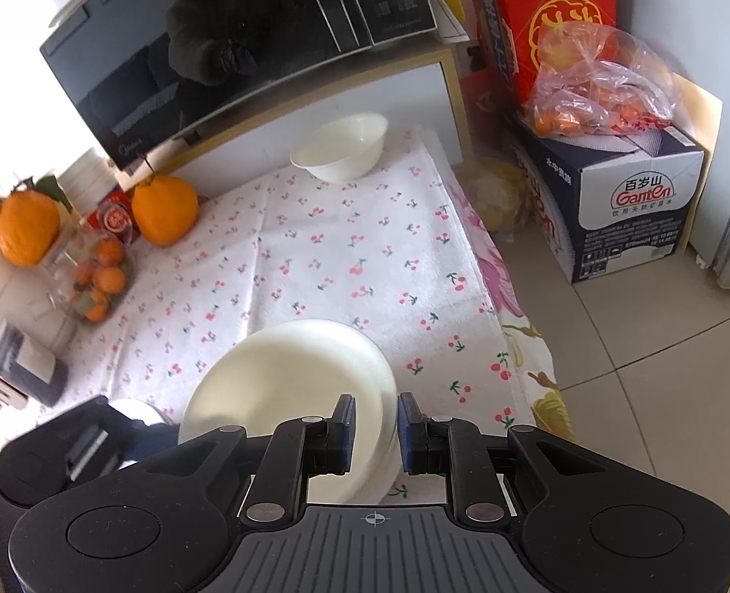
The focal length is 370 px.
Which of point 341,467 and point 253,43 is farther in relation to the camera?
point 253,43

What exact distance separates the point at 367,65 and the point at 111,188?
1.307ft

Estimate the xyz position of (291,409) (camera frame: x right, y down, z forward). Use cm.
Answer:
(-3.8, 5.7, 18.2)

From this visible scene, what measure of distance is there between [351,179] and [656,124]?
460mm

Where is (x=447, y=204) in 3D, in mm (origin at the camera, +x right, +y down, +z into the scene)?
(73, -83, 322)

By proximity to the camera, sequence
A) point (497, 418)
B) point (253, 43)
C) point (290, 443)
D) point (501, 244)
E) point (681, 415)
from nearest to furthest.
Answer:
point (290, 443), point (497, 418), point (253, 43), point (681, 415), point (501, 244)

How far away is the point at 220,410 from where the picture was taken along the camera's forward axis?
0.167 meters

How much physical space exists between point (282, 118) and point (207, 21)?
0.174m

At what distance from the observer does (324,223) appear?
37.1cm

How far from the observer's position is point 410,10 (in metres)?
0.320

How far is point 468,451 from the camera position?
0.076 m

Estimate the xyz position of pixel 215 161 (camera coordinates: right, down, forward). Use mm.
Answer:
(-215, -195, 483)

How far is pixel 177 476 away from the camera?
0.062 meters

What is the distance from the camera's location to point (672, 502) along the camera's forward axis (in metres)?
0.044

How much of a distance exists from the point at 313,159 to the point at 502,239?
420 millimetres

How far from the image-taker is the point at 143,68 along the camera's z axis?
1.068 ft

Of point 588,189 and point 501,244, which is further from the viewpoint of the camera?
point 501,244

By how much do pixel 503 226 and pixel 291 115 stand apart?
43.2 centimetres

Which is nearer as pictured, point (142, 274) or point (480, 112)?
point (142, 274)

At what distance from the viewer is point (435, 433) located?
0.094 metres

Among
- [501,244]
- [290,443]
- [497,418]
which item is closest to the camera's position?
[290,443]

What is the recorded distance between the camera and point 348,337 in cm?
16.6

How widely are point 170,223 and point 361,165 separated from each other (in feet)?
0.846
